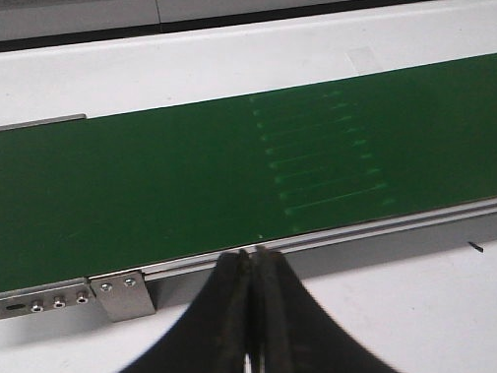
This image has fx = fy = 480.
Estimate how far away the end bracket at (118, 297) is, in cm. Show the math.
Real size ~ 3.3 cm
Endpoints: (99, 301), (148, 292)
Apparent size = sqrt((148 - 99)**2 + (301 - 292)**2) = 50 px
Depth = focal length * real size / apparent size = 480 * 3.3 / 50 = 31.7 cm
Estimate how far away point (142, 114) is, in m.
0.41
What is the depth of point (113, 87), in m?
0.53
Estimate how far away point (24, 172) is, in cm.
37.2
